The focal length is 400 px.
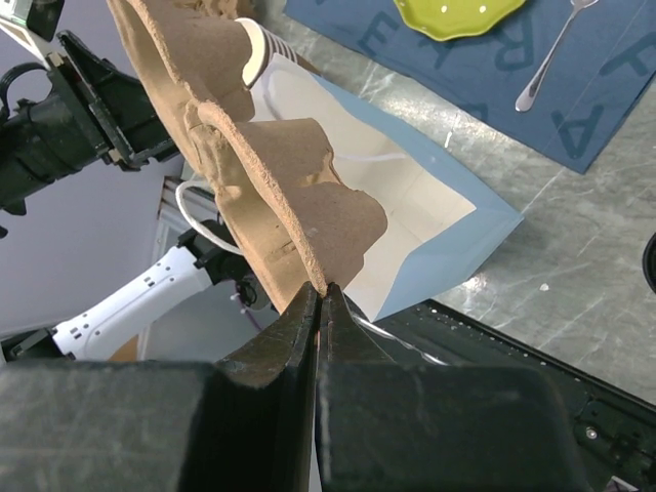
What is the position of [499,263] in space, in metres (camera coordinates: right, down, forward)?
(0.203, 0.025, 0.498)

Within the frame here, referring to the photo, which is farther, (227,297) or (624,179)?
(227,297)

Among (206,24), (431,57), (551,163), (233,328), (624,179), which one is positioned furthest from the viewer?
(233,328)

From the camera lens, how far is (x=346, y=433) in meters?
0.030

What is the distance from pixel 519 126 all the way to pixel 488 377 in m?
0.509

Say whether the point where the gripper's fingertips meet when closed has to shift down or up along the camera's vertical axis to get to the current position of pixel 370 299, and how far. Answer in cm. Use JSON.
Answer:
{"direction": "down", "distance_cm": 2.2}

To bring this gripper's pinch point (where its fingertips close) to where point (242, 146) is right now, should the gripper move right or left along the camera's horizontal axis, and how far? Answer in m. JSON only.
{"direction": "left", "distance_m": 0.027}

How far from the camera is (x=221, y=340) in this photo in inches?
30.36

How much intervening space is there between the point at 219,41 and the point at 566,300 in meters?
0.455

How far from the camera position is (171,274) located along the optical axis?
54.9cm

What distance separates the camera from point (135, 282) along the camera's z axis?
0.542 m

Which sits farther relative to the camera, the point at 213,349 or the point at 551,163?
the point at 213,349

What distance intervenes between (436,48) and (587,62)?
17.7cm

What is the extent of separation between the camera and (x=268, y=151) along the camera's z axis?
15.0 cm

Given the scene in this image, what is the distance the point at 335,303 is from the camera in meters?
0.121

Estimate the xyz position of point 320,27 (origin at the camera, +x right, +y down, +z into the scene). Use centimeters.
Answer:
(-2.3, -33.1, 61.1)

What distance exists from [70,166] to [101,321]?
9.86 inches

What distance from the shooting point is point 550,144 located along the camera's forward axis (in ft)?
1.504

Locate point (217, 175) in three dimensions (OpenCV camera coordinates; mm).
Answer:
(-57, -33, 194)

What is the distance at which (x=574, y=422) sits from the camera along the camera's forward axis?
0.460m

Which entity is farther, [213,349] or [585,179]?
[213,349]

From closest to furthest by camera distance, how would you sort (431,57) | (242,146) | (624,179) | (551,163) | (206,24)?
1. (242,146)
2. (206,24)
3. (624,179)
4. (551,163)
5. (431,57)

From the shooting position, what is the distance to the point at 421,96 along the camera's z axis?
0.538 metres

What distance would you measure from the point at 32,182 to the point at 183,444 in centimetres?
38.4

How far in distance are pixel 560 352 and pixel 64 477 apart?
20.99 inches

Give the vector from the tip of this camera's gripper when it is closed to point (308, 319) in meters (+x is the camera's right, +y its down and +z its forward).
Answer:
(-0.002, 0.002, -0.042)

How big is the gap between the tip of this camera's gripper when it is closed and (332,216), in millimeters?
30
